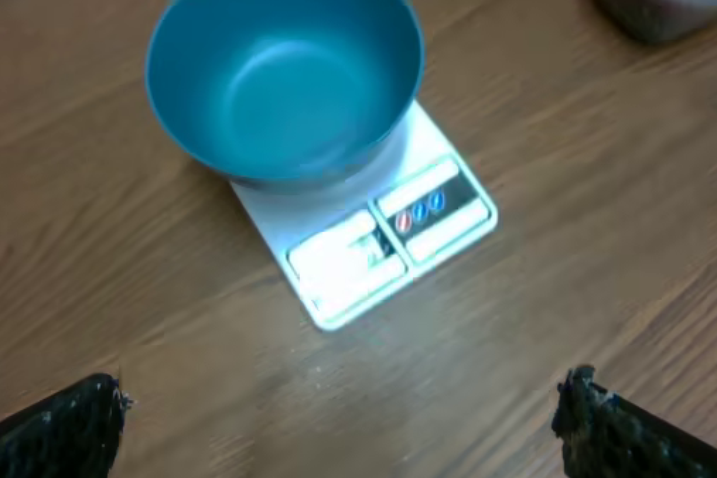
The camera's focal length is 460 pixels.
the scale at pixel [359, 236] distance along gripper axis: 22.0 centimeters.
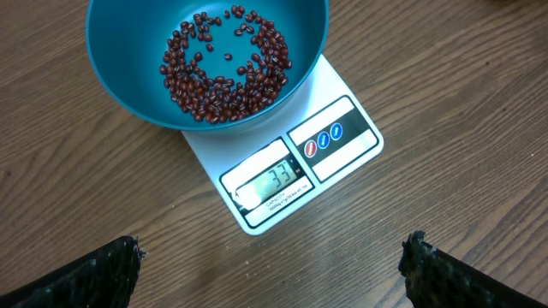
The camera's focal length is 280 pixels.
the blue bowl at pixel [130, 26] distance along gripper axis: 17.4 centimeters.
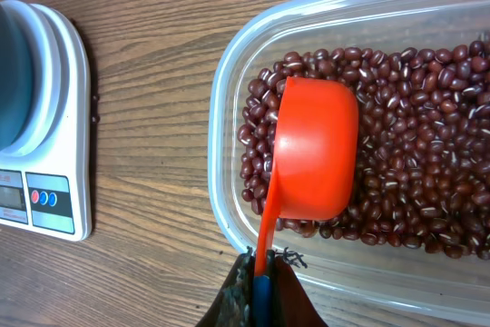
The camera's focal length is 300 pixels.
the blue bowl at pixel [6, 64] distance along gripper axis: 15.8 centimeters.
